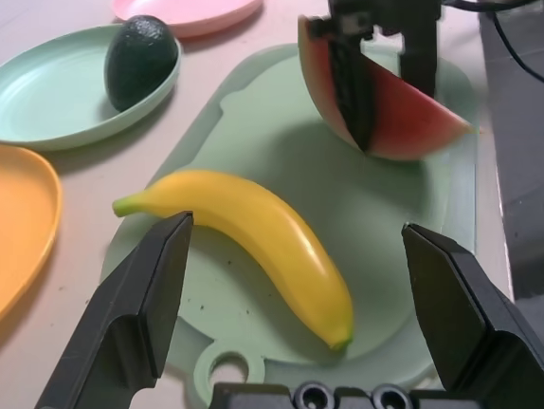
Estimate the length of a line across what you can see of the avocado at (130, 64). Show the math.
True size ≈ 7.9 cm
Edge pixels: (106, 89), (168, 27)
Size in the image = √((168 − 106)² + (89 − 27)²) = 88 px
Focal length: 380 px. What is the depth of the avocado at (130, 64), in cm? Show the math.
Depth = focal length × true size / size in the image = 380 × 7.9 / 88 = 34.1 cm
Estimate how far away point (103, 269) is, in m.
0.22
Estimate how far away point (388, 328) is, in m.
0.18
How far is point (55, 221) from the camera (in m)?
0.22
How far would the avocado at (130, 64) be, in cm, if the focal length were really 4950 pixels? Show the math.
Depth = focal length × true size / size in the image = 4950 × 7.9 / 88 = 444.4 cm
